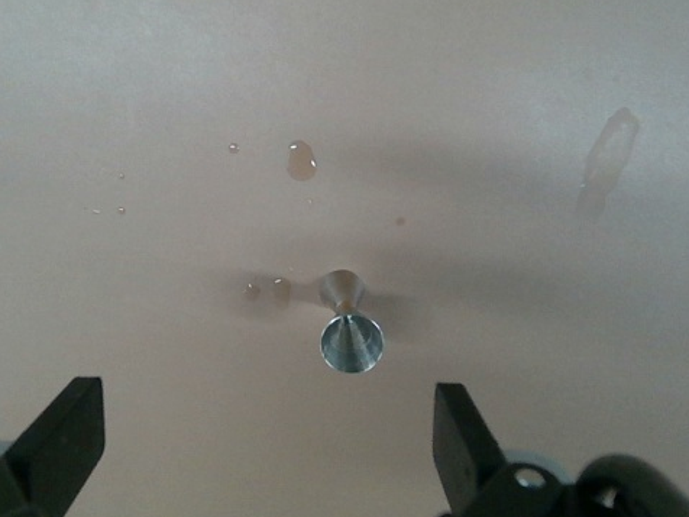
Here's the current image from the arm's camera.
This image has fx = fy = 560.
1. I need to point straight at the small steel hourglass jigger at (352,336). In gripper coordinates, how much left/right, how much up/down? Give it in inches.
right: 1.9 in, down: 2.7 in
